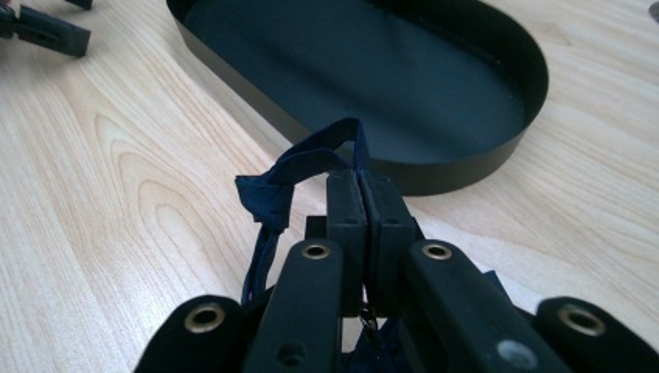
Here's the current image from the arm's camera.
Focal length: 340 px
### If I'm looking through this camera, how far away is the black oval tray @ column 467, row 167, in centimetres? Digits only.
16.0

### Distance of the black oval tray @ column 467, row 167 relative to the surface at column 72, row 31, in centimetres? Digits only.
29.0

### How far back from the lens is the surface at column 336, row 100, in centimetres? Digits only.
22.1

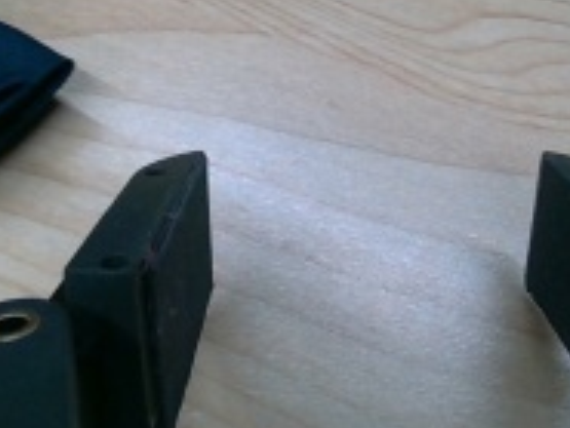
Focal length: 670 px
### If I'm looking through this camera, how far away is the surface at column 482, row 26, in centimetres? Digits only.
13.7

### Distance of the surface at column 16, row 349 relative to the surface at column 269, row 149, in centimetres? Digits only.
7.1

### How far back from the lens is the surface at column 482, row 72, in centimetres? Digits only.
13.1

